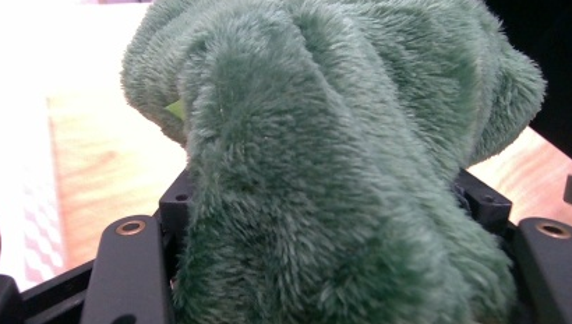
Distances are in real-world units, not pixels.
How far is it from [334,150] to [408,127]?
0.022 metres

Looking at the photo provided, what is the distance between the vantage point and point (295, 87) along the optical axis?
66 mm

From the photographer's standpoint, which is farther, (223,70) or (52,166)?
(52,166)

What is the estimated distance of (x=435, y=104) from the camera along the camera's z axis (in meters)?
0.074

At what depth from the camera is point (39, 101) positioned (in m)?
0.252

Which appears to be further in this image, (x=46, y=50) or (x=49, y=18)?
(x=49, y=18)

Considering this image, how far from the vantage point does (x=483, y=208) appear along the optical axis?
7.7cm

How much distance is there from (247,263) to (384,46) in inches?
2.45

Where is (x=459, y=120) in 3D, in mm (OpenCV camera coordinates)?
(43, -10, 75)

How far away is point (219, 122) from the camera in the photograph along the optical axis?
0.235ft

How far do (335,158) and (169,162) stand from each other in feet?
0.667

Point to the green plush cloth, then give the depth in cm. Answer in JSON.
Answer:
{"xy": [341, 171], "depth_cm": 6.0}

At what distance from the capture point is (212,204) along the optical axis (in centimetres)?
6.8

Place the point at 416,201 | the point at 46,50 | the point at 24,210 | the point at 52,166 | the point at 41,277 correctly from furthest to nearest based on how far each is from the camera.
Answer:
the point at 46,50 > the point at 52,166 > the point at 24,210 > the point at 41,277 > the point at 416,201

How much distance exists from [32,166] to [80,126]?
48 millimetres

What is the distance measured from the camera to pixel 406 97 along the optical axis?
2.95 inches

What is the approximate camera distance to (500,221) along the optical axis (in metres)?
0.078

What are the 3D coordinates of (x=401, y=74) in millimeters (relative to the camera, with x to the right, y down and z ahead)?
(29, -22, 76)
